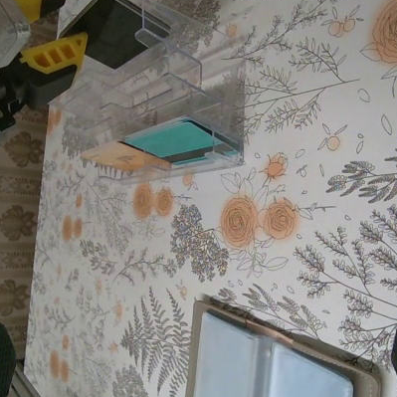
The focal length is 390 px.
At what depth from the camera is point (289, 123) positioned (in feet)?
0.91

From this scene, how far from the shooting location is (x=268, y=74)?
0.971ft

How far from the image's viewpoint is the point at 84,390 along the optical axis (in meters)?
0.50

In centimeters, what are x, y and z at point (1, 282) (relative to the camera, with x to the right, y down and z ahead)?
(-36.6, 15.5, 72.1)

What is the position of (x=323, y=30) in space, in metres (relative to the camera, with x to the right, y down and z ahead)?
(0.085, -0.114, 0.260)

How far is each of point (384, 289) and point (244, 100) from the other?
0.18 metres

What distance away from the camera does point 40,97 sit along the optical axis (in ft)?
0.88

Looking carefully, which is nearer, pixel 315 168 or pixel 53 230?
pixel 315 168

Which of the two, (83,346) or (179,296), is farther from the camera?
(83,346)

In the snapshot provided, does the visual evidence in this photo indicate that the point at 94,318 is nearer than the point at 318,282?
No

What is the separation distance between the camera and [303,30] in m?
0.27

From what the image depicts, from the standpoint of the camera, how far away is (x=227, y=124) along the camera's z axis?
300 millimetres

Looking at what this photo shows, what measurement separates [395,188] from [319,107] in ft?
0.25

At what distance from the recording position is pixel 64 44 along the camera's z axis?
274mm

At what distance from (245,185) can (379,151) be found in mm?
108

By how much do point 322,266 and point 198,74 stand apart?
212 millimetres

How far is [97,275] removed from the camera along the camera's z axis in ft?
1.61
